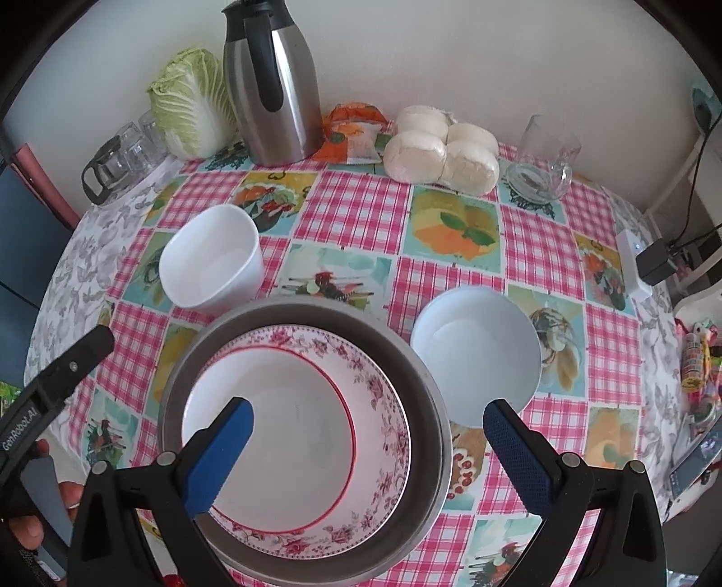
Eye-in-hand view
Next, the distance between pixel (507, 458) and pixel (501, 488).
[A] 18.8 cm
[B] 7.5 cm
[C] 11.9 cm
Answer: A
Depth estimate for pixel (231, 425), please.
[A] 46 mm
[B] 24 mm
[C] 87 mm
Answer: C
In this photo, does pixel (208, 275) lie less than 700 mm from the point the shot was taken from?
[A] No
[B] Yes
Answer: B
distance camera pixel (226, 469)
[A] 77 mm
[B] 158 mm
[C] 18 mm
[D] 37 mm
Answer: A
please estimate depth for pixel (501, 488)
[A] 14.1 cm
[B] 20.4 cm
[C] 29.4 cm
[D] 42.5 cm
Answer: B
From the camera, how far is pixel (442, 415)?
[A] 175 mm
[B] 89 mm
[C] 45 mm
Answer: A
